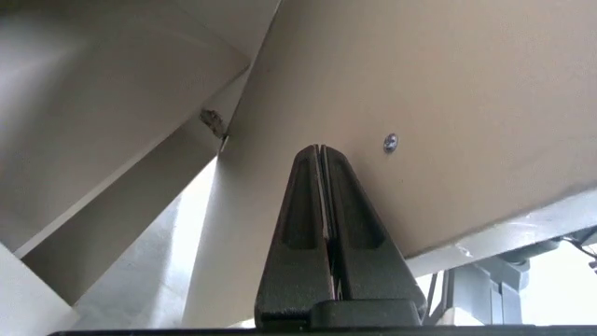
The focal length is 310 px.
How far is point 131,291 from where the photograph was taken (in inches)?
25.23

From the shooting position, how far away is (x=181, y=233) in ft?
2.45

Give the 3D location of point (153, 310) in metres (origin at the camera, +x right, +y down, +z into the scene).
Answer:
(-0.308, 0.295, 0.644)

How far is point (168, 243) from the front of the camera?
721 millimetres

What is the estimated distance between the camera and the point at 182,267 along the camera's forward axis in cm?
71.3

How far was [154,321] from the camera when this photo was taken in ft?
2.09

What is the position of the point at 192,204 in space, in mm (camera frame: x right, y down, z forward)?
(-273, 85, 789)

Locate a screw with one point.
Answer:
[390, 141]

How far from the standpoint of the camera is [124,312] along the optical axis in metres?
0.62

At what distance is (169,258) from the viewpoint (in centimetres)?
70.7

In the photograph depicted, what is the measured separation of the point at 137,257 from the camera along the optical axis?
677 mm
